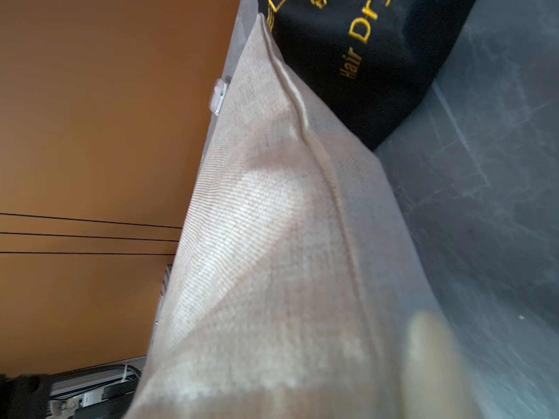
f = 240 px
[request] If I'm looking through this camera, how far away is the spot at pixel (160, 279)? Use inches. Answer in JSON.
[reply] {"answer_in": 25.0}
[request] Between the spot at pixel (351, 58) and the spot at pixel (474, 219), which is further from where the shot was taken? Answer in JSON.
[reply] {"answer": "spot at pixel (351, 58)"}
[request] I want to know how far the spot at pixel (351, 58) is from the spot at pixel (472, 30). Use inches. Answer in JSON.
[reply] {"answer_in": 3.0}
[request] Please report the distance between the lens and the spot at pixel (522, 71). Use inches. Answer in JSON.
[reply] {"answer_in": 4.9}
